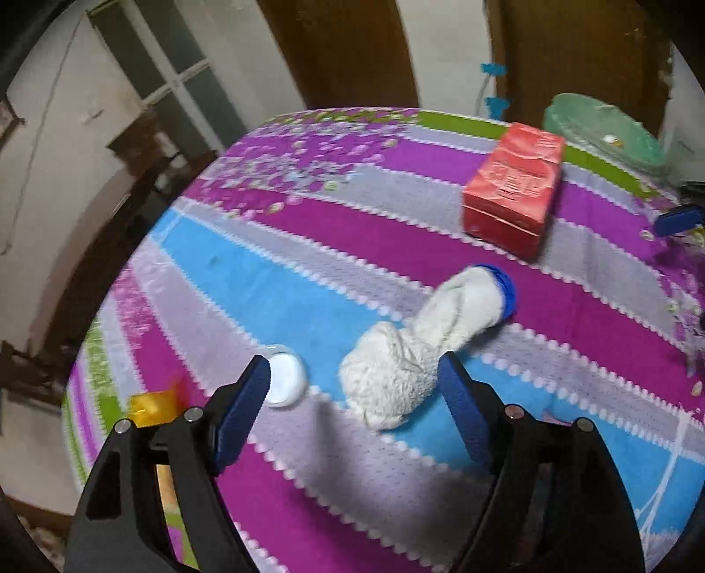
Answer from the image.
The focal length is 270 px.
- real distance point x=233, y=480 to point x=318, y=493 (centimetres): 6.2
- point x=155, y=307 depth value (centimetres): 24.3
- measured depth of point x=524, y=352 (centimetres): 12.7
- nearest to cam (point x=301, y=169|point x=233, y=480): point x=233, y=480
